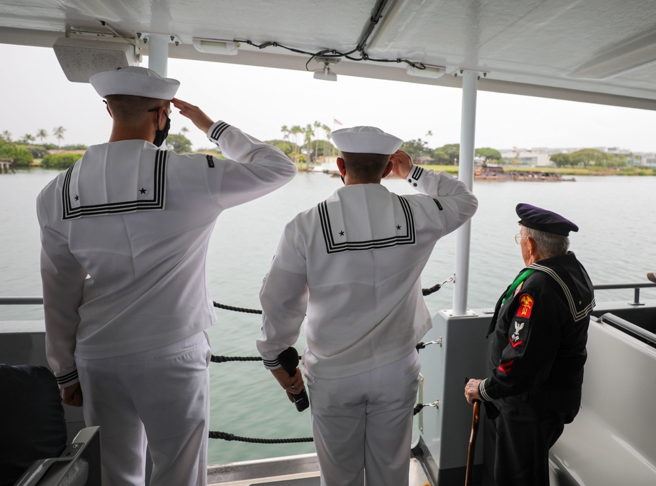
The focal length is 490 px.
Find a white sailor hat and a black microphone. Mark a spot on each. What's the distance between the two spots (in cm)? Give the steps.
White sailor hat: pixel (134, 83), depth: about 151.9 cm
Black microphone: pixel (290, 369), depth: about 166.5 cm
Offset across the image: about 102.9 cm
Depth offset = 166.5 - 151.9 = 14.6 cm
Total distance = sqrt(offset across the image^2 + depth offset^2) = sqrt(102.9^2 + 14.6^2) = 103.9 cm
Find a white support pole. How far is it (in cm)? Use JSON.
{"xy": [468, 181], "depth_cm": 237.4}
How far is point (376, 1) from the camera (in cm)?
168.9
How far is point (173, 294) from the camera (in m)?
1.557
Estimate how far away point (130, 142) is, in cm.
152.1
